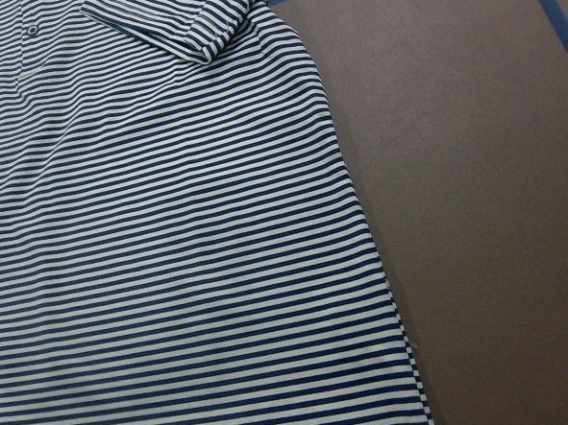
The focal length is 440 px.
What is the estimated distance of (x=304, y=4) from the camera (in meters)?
0.341

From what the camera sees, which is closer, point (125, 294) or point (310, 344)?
point (310, 344)

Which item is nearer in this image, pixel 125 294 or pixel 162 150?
pixel 125 294

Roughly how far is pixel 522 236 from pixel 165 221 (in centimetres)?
22.5

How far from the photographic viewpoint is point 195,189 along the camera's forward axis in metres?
0.309

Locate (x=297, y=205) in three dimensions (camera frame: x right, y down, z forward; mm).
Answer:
(9, -4, 287)

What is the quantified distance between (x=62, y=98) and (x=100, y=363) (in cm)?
21.6

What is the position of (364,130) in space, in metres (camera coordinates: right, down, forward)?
(0.054, -0.055, 0.298)

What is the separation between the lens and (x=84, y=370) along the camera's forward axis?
288mm

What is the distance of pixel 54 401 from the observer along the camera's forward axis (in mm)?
286

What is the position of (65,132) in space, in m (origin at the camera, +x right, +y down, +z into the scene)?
(-0.173, -0.063, 0.352)

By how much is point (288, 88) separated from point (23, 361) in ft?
0.853

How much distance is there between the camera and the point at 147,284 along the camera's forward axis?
11.64 inches

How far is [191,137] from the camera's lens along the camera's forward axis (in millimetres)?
325

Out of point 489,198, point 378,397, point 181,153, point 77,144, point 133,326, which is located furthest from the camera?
point 77,144

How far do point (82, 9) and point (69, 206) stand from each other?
7.22 inches

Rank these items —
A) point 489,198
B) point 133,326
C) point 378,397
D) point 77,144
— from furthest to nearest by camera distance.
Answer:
point 77,144 > point 133,326 > point 489,198 > point 378,397

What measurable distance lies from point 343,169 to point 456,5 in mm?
146

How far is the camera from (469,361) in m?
0.243

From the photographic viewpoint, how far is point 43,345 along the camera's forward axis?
29.9 cm

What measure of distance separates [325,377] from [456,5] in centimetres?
26.5

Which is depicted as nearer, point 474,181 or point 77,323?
point 474,181

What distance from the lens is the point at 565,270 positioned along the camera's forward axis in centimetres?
24.5
